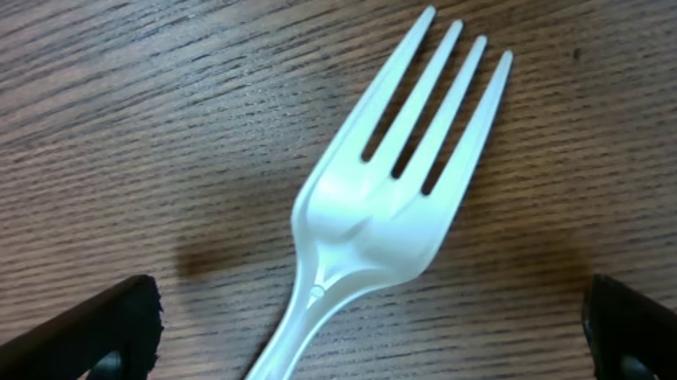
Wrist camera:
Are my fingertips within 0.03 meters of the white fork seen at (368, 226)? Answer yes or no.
yes
